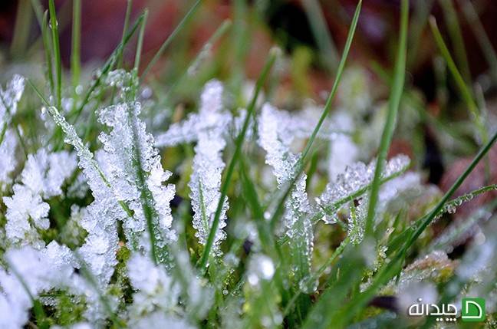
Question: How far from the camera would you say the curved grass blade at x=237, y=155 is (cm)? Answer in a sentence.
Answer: The camera is separated from the curved grass blade at x=237, y=155 by 17.2cm.

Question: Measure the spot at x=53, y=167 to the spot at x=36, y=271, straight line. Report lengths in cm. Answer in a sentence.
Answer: The estimated distance from the spot at x=36, y=271 to the spot at x=53, y=167 is 4.7cm.

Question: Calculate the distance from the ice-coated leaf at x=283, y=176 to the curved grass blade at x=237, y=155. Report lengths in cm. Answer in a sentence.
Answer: Taking depth into account, the ice-coated leaf at x=283, y=176 and the curved grass blade at x=237, y=155 are 2.0cm apart.

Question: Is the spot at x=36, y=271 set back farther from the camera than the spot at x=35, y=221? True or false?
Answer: false

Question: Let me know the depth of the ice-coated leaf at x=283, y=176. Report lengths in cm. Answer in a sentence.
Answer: Looking through the camera, the ice-coated leaf at x=283, y=176 is about 18.9cm away.

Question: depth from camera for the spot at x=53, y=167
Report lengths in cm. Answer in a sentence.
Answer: The spot at x=53, y=167 sits 20.0cm from the camera.

